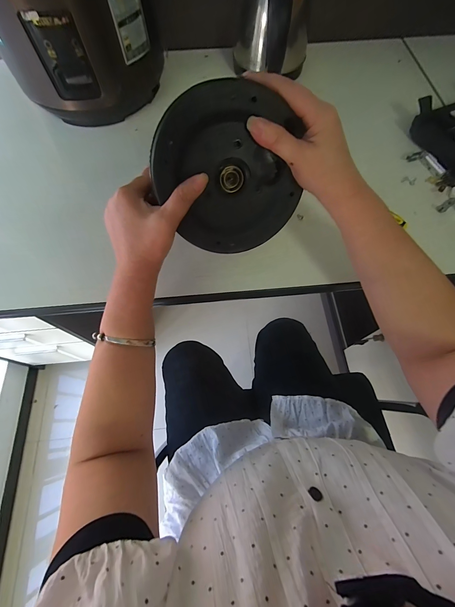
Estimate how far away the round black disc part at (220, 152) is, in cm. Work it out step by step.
Opposite edges: (226, 77), (226, 254)
Real span: about 17.4 cm
Apparent span = 254 - 77 = 177 px
Focal length: about 270 px
Distance = focal length * real span / apparent span = 270 * 17.4 / 177 = 26.5 cm
